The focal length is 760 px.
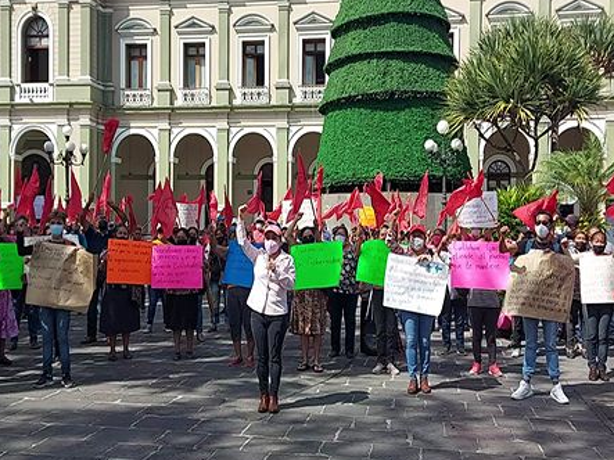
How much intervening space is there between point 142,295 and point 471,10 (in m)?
24.4

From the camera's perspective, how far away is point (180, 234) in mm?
10618

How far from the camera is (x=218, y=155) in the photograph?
3322cm

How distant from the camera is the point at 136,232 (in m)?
11.4

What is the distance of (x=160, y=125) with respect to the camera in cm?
3368

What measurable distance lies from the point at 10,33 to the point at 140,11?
5675 millimetres

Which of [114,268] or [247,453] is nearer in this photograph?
[247,453]

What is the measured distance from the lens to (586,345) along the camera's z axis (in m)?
9.10

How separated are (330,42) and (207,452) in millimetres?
28179

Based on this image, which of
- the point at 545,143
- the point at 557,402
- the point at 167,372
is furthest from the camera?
the point at 545,143

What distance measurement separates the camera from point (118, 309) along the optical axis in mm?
9901

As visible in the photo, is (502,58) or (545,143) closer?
(502,58)

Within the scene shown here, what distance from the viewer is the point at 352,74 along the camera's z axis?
1775cm

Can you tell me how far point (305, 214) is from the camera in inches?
469

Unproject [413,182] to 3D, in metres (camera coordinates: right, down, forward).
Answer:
(2.42, -1.08, 17.25)

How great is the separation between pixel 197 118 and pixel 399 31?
1763 cm

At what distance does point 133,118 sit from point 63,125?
3.05m

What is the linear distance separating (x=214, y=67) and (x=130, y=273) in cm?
2511

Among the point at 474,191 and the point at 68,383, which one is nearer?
the point at 68,383

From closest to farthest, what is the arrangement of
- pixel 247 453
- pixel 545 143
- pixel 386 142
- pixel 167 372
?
pixel 247 453
pixel 167 372
pixel 386 142
pixel 545 143

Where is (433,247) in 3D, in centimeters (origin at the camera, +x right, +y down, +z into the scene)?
(152, 21, 917)

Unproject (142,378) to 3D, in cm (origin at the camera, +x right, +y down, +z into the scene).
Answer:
(-193, 174, 885)

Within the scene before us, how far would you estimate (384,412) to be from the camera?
733 cm
